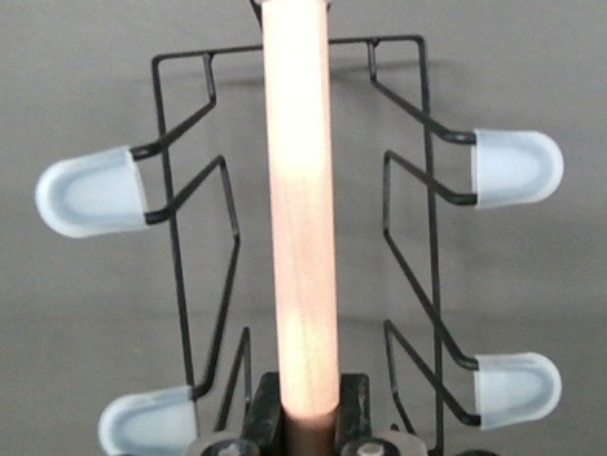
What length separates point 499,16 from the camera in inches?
12.73

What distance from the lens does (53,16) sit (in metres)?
0.341

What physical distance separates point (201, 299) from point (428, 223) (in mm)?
145

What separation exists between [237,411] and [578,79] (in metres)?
0.284

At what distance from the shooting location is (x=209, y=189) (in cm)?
35.8

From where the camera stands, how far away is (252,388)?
37.8cm

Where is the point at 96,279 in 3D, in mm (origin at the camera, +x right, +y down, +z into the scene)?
(-125, 31, 375)

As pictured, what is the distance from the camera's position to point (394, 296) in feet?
1.197

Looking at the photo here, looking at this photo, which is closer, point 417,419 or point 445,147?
point 445,147

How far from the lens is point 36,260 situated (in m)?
0.374

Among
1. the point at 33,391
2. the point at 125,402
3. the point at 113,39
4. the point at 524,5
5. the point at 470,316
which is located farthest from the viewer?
the point at 33,391

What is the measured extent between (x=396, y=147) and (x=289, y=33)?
229 millimetres

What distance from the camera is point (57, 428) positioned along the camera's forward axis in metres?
0.399

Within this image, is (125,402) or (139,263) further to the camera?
(139,263)

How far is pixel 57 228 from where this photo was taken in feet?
0.495

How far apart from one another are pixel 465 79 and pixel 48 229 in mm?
261

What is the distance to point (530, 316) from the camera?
0.361m

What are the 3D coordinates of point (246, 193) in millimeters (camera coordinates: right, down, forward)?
(-33, -20, 357)

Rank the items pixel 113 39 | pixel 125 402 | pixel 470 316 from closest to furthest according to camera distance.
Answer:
pixel 125 402 < pixel 113 39 < pixel 470 316

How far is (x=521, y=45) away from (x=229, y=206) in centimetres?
19.2

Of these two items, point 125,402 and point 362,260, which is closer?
point 125,402

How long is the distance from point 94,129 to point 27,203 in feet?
0.203

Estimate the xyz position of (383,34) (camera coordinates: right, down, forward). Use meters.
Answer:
(0.045, -0.109, 0.331)
